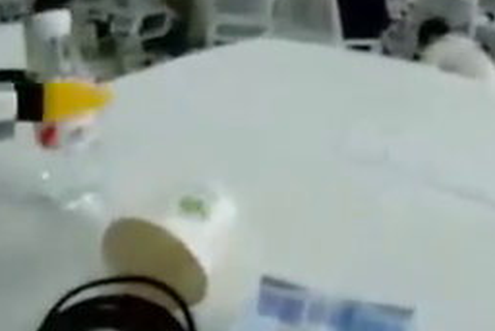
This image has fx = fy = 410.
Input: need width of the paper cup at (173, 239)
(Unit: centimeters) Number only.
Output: 6.1
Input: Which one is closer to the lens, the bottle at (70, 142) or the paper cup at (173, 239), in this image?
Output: paper cup
